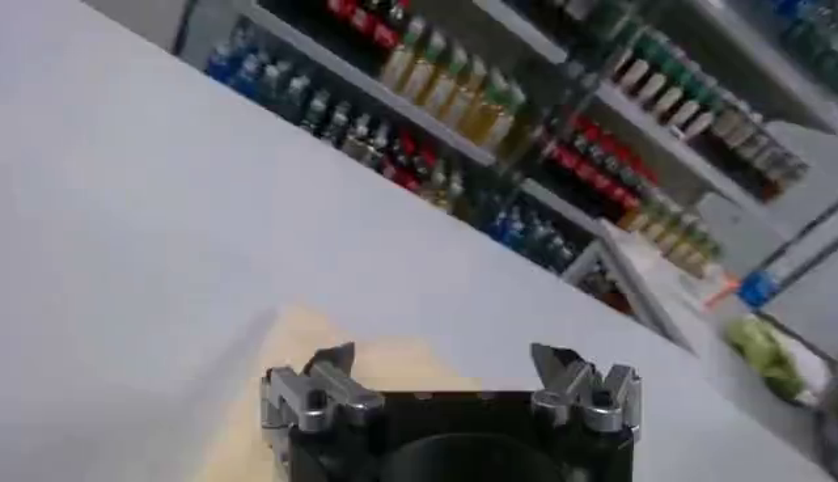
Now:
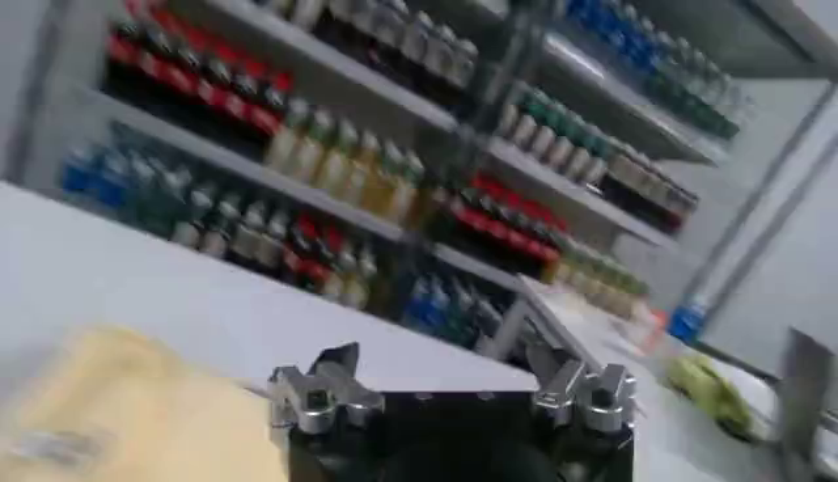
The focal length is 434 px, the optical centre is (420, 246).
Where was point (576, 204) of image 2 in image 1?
[669, 156]
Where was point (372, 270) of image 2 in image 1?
[459, 191]
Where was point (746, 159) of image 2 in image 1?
out of view
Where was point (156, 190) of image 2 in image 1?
[279, 90]
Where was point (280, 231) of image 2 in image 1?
[383, 143]
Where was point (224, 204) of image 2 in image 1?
[336, 113]
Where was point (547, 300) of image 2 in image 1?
[623, 246]
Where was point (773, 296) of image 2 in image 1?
out of view
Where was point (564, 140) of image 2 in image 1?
[675, 89]
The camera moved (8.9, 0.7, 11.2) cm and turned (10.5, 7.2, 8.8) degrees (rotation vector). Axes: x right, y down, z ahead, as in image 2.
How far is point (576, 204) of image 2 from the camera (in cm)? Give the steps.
Match in image 1: (669, 156)
Lens distortion: small
With the camera's turn undone = (669, 156) rotated by (-10.5, -7.2, -8.8) degrees = (587, 210)
Shift in x = 587 - 576 = 11 px
Pixels from centre = 587 - 420 = 167 px
Depth = (focal length * move right - pixels from centre * move ahead) / shift = (434 * 8.9 - 167 * 11.2) / 11 = (3862.6 - 1870.4) / 11 = 1992.2 / 11 = 181.1 cm
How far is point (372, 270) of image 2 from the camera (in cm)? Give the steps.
Match in image 1: (459, 191)
Lens distortion: small
With the camera's turn undone = (459, 191) rotated by (-10.5, -7.2, -8.8) degrees = (402, 270)
Shift in x = 402 - 372 = 30 px
Pixels from centre = 402 - 420 = -18 px
Depth = (focal length * move right - pixels from centre * move ahead) / shift = (434 * 8.9 - (-18) * 11.2) / 30 = (3862.6 - (-201.6)) / 30 = 4064.2 / 30 = 135.5 cm
